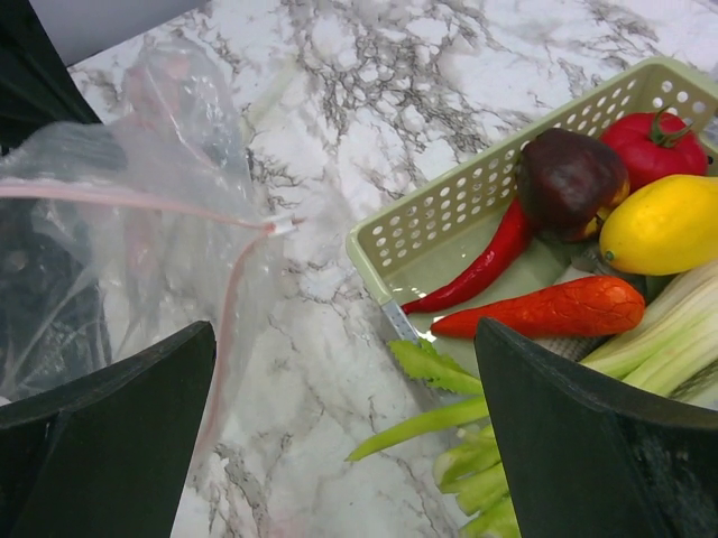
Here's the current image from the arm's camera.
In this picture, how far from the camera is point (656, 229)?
It's 0.262 m away.
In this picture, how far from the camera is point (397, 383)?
It's 0.346 m away.
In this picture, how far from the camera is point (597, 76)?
It's 0.451 m away.
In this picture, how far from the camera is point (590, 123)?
It's 0.361 m away.
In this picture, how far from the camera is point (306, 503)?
It's 0.317 m away.
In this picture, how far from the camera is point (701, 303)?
It's 0.275 m away.
